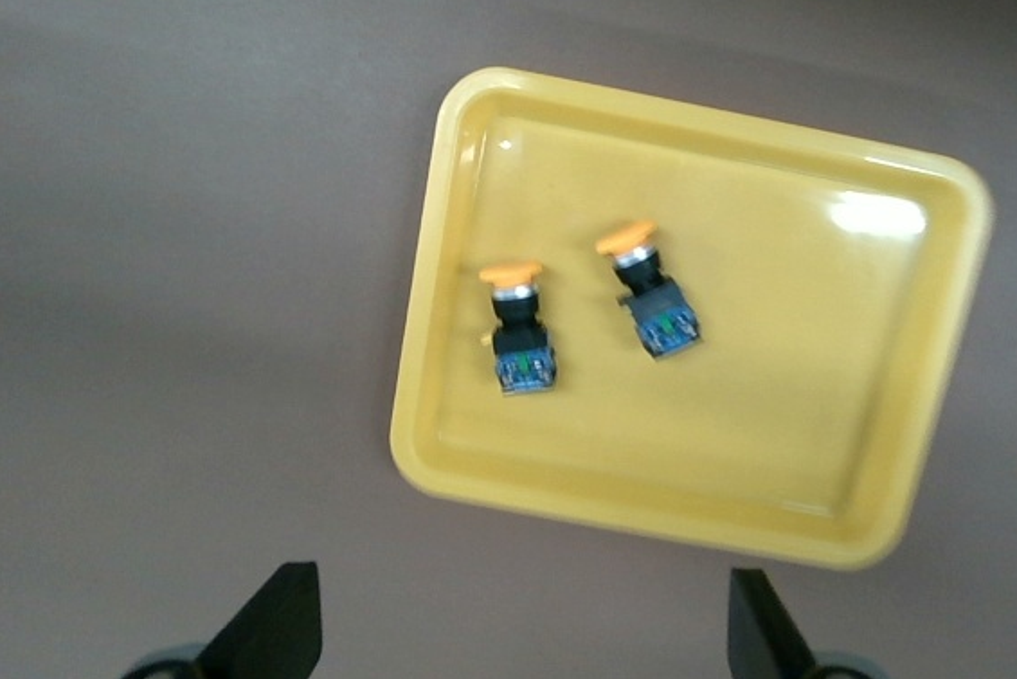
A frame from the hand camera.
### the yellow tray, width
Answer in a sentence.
Edge to edge, the yellow tray spans 0.335 meters.

